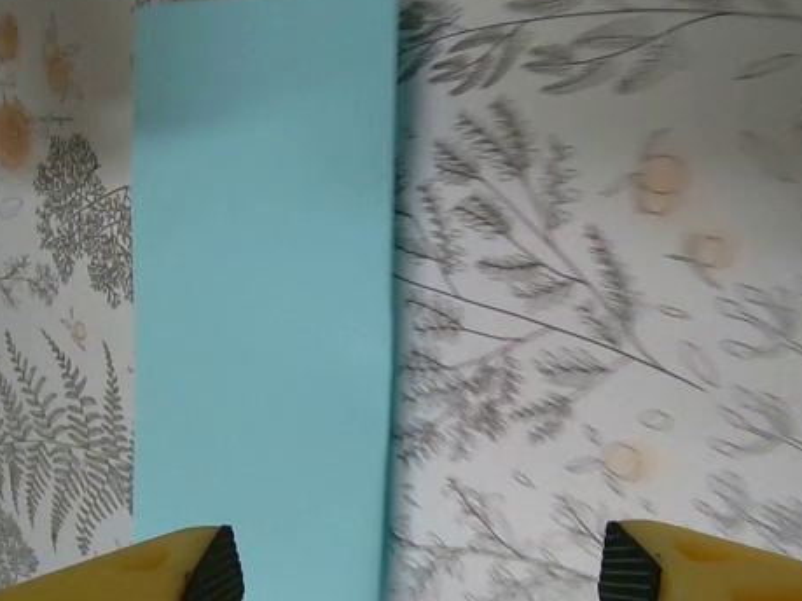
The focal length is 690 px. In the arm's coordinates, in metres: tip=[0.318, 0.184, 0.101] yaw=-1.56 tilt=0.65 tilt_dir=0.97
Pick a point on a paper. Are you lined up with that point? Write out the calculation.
Paper: pixel (271, 297)
Where the gripper would land if lowered straight down: (609, 411)
Gap right in the image ≈ -0.097 m
Gap up in the image ≈ 0.027 m
Image right, in the arm's axes = (cos(yaw), sin(yaw)) = (cos(-1.56), sin(-1.56)) = (0.011, -1.000)
Image up, in the arm's axes = (-sin(yaw), cos(yaw)) = (1.000, 0.011)
Move = gap right × image right + gap up × image up = -0.097 × (0.011, -1.000) + 0.027 × (1.000, 0.011) = (0.026, 0.097) m
Target = tip + move = (0.318, 0.184) + (0.026, 0.097) = (0.344, 0.281) m
Length of the move = √(0.026² + 0.097²) = 0.100 m
Lined up (within 0.02 m)? 0.100 ≥ 0.02, so no
